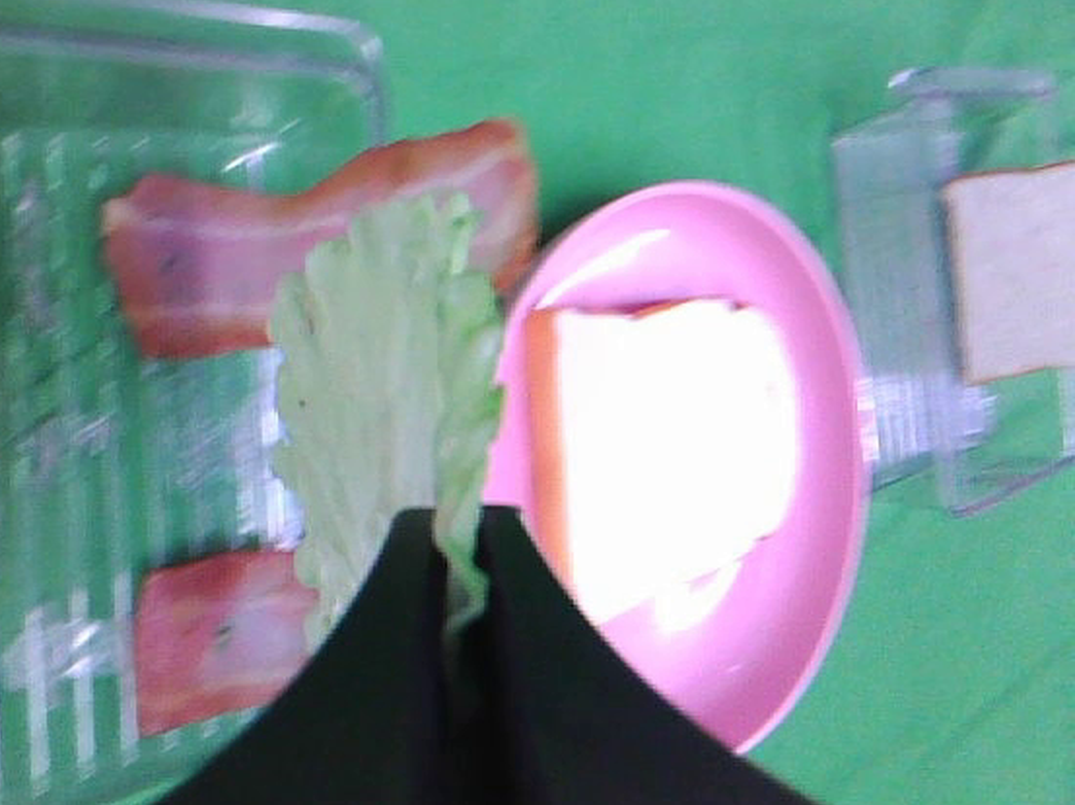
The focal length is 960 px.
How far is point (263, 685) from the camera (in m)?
0.27
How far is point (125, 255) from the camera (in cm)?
26.0
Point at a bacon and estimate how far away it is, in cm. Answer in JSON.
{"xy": [222, 619], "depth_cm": 26.6}
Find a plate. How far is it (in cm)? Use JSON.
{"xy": [739, 656], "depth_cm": 38.4}
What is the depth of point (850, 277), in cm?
46.4
